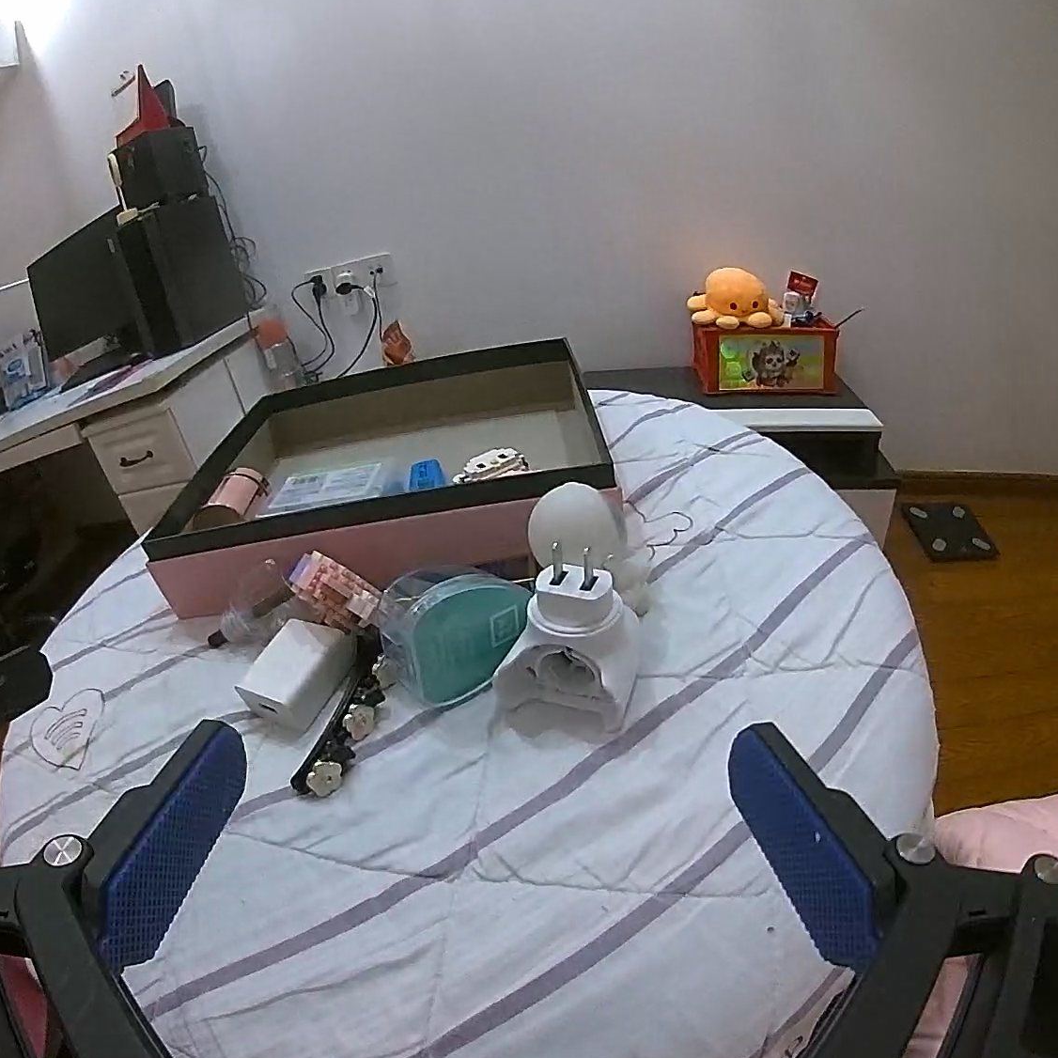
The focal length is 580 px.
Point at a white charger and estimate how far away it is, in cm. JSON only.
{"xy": [296, 673], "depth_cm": 25.5}
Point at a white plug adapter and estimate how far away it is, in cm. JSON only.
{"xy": [575, 651], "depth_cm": 21.7}
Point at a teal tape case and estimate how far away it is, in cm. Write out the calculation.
Location: (462, 637)
Edge pixels: (452, 575), (455, 702)
Size in pixels = √((455 - 452)² + (702 - 575)²) = 127 px
Actual size ≈ 5.6 cm
Distance from the camera = focal length · actual size / size in pixels = 580 · 5.6 / 127 = 25.6 cm
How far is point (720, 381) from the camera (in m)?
1.165
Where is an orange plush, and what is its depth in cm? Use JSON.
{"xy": [738, 295], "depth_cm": 104.8}
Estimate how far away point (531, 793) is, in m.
0.204
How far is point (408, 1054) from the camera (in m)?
0.129
